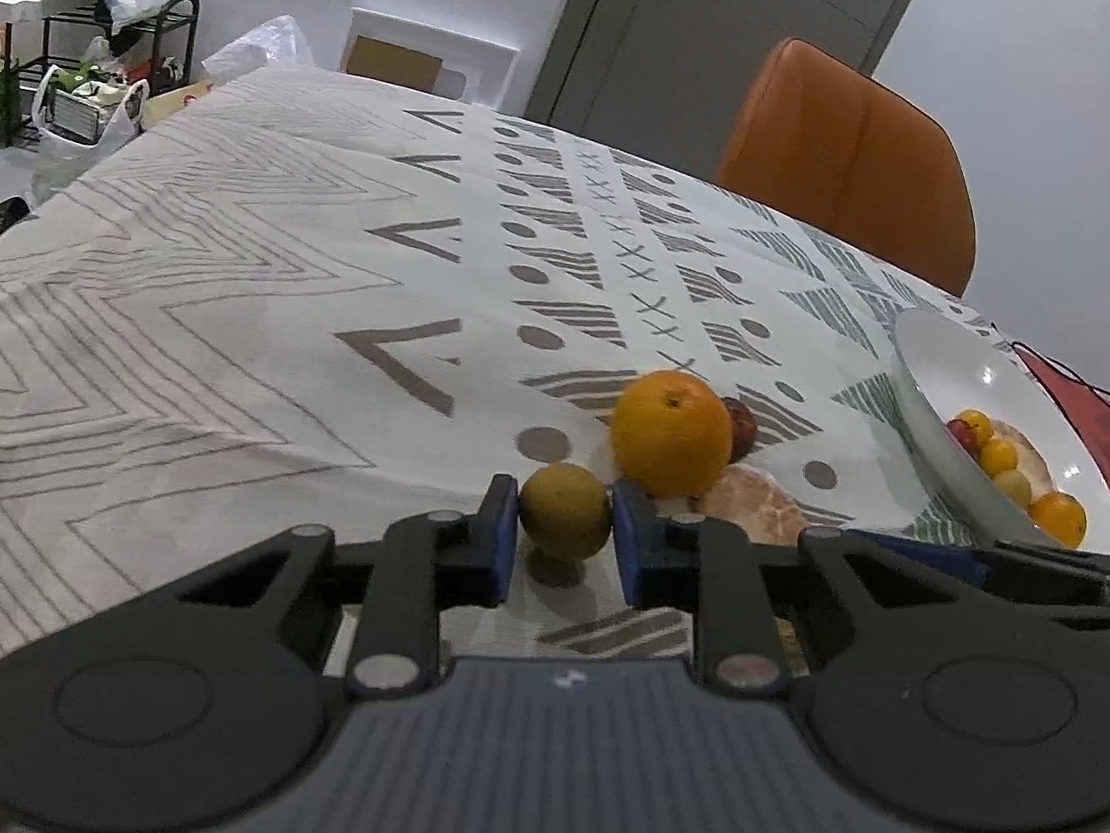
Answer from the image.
(1) Poking the small red fruit at (743, 425) so it moves toward the image's vertical centre line: left or right side?
Solution: right
(2) With fake shallow focus locked on the nearest part of the scene, which of the green fruit at (563, 500) or the small red fruit at (743, 425) would look softer?
Solution: the small red fruit
(3) For the green fruit at (563, 500) and the small red fruit at (743, 425) to be equally far from the camera by moving only the small red fruit at (743, 425), should the small red fruit at (743, 425) go away from the camera or toward the camera?
Solution: toward the camera
(4) In the camera's image, would moving the green fruit at (563, 500) straight to the right head it toward the small red fruit at (743, 425)?
Solution: yes
